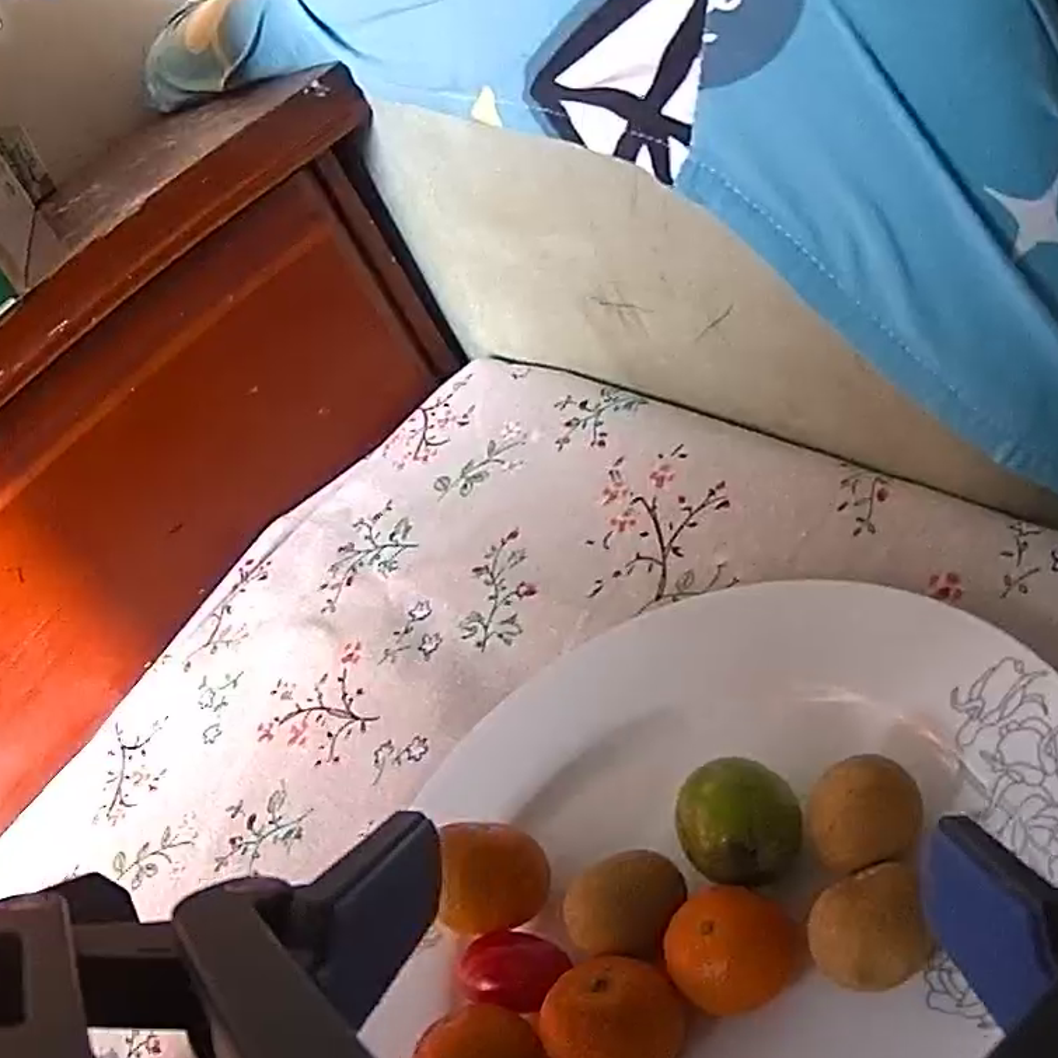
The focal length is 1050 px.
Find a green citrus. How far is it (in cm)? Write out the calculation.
Location: (737, 820)
Endpoints: (674, 822), (802, 822)
Size in pixels = 802 - 674 = 128 px
Physical size ≈ 3.0 cm
Distance from the camera = focal length · physical size / size in pixels = 1050 · 3.0 / 128 = 24.6 cm
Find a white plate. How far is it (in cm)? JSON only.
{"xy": [833, 656], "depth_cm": 27.5}
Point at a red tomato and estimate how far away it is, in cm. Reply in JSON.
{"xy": [513, 967], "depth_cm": 23.6}
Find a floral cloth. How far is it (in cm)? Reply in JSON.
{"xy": [551, 516], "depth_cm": 38.0}
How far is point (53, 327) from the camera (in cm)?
34.5
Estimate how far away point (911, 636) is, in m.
0.265
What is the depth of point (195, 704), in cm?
39.5
